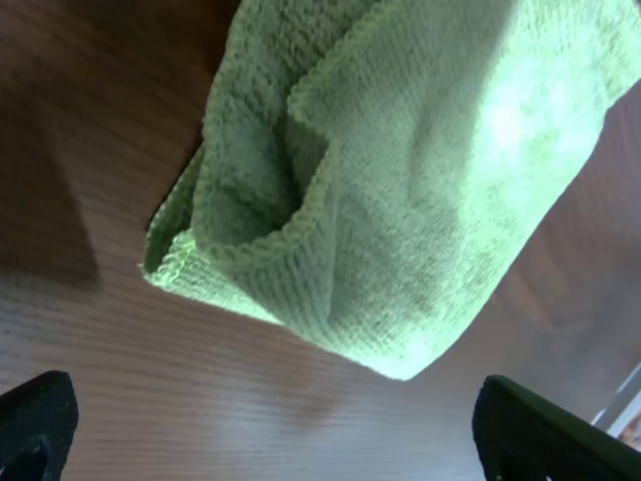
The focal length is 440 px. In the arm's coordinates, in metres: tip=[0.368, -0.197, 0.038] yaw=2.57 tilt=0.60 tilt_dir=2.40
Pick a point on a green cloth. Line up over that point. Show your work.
Green cloth: at (405, 115)
Going straight down, the gripper lands at: (174, 279)
Error right in the image ≈ 0.063 m
Error up in the image ≈ 0.046 m
Image right, in the arm's axes = (cos(yaw), sin(yaw)) = (cos(2.57), sin(2.57)) = (-0.841, 0.541)
Image up, in the arm's axes = (-sin(yaw), cos(yaw)) = (-0.541, -0.841)
Move = error right × image right + error up × image up = 0.063 × (-0.841, 0.541) + 0.046 × (-0.541, -0.841) = (-0.078, -0.005) m
New position = tip + move = (0.368, -0.197) + (-0.078, -0.005) = (0.290, -0.202) m
Distance to move = √((-0.078)² + (-0.005)²) = 0.078 m
Already lined up (within 0.02 m)? 0.078 ≥ 0.02, so no
